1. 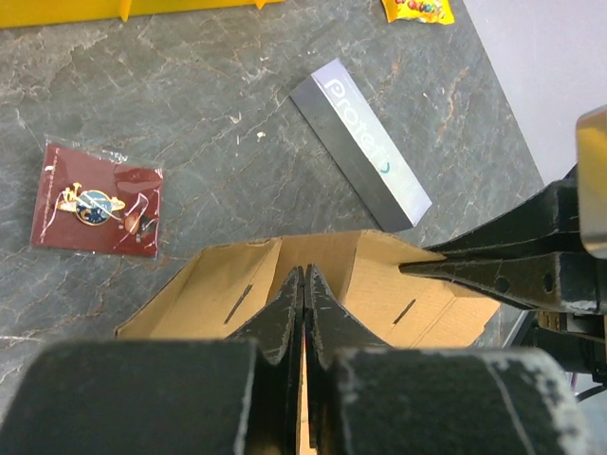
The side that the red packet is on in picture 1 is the left.
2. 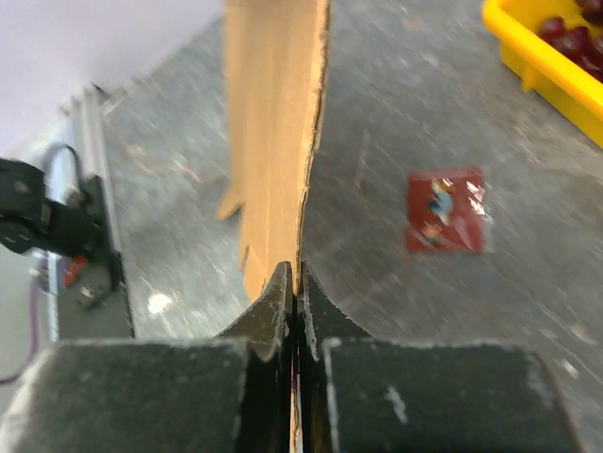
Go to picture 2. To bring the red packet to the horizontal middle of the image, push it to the left.
